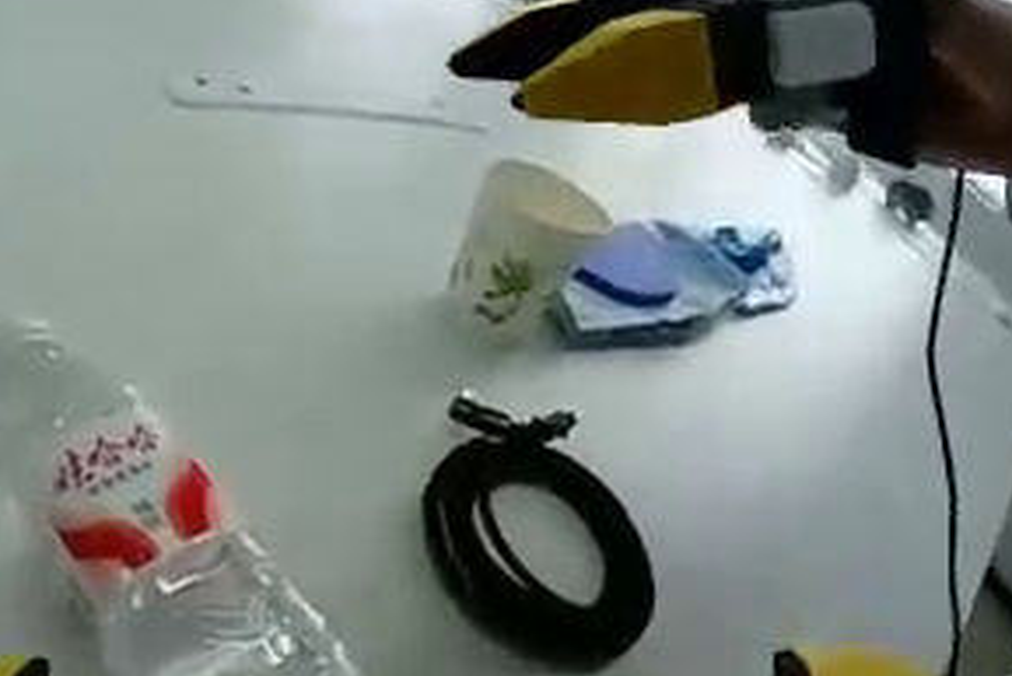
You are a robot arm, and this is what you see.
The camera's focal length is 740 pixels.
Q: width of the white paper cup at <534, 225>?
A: 5.9 cm.
